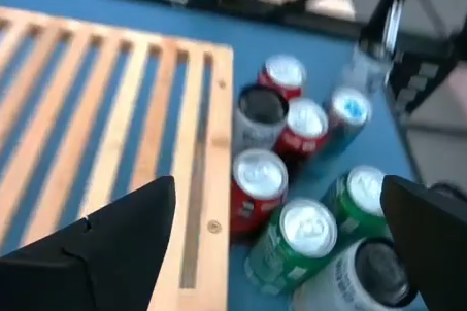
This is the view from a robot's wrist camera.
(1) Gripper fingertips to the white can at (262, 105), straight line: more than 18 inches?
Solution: no
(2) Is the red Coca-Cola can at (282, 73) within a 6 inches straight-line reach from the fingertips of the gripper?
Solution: no
